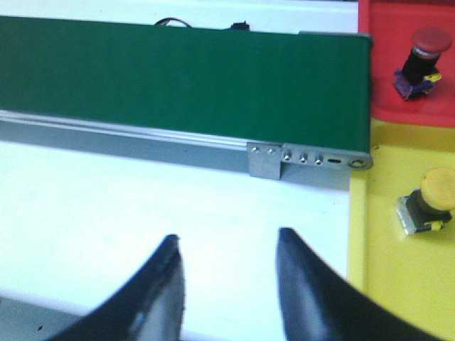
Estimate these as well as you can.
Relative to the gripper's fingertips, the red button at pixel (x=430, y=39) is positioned 20.3 cm right, 6.2 cm up and 28.3 cm forward.
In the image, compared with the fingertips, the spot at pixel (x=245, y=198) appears higher.
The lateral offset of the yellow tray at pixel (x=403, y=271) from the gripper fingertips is 15.9 cm right.
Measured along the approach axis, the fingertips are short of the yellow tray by 17.1 cm.
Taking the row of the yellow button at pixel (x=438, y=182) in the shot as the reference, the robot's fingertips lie below it.
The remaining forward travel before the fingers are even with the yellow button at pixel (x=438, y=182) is 16.3 cm.
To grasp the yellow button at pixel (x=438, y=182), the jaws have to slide right.
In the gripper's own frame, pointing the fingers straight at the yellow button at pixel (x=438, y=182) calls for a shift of 16.7 cm right and 4.4 cm down.
